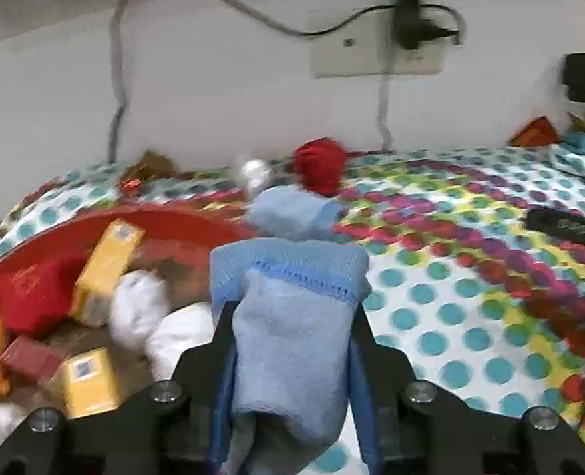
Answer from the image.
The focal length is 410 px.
Q1. The surface at [17, 198] is how far from the surface at [493, 403]? Answer in a sentence.
A1. Between the surface at [493, 403] and the surface at [17, 198], the distance is 692 millimetres.

Q2. Given the surface at [493, 403] and the surface at [105, 13], return the one closer to the camera. Answer in a sentence.
A2. Between the surface at [105, 13] and the surface at [493, 403], the nearer to the camera turns out to be the surface at [493, 403].

Q3. Tell me if the surface at [194, 51] is beyond 700 millimetres from the camera. Reply YES or NO.
A3. NO

Q4. Estimate how far from the lens the surface at [297, 122] is. Answer in a sentence.
A4. From where the picture was taken, the surface at [297, 122] is about 528 millimetres away.

Q5. Which has the larger depth value, the surface at [17, 198] or the surface at [401, 448]? Answer in a sentence.
A5. Between the surface at [17, 198] and the surface at [401, 448], the greater distance from the camera belongs to the surface at [17, 198].

Q6. How far is it from the surface at [297, 122] over to the surface at [401, 448]? Answer in a sentence.
A6. distance from the surface at [297, 122] to the surface at [401, 448] is roughly 499 millimetres

Q7. From where this photo was taken, how far away is the surface at [32, 453]? Answer in a sentence.
A7. Seen from the camera, the surface at [32, 453] lies at a depth of 56 millimetres.

